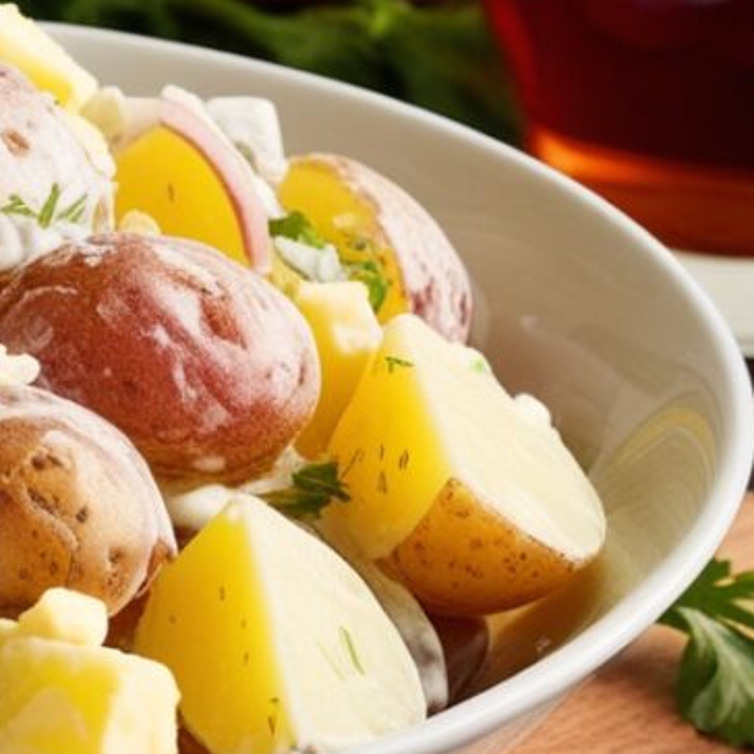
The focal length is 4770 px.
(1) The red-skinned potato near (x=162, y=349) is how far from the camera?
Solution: The depth of the red-skinned potato near (x=162, y=349) is 25.6 inches.
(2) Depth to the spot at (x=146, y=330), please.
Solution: The camera is separated from the spot at (x=146, y=330) by 25.6 inches.
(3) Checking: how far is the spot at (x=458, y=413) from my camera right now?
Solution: The depth of the spot at (x=458, y=413) is 26.6 inches.
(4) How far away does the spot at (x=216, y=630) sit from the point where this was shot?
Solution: Along the camera's viewing axis, the spot at (x=216, y=630) is 25.0 inches out.
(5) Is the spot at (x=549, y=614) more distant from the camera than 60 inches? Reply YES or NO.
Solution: NO
